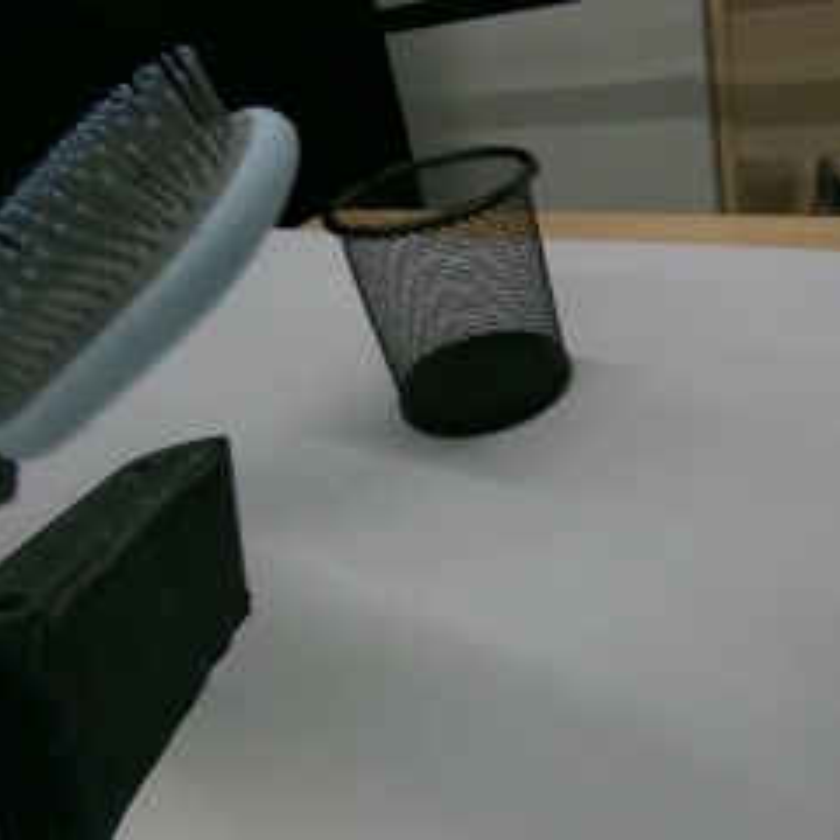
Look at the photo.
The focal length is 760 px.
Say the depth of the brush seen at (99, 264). 17.3cm
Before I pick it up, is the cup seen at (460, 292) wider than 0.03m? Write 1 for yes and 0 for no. 1
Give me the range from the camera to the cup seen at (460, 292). 29.2cm
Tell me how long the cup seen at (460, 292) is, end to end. 12.6cm
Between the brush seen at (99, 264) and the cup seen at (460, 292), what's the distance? 14.1cm
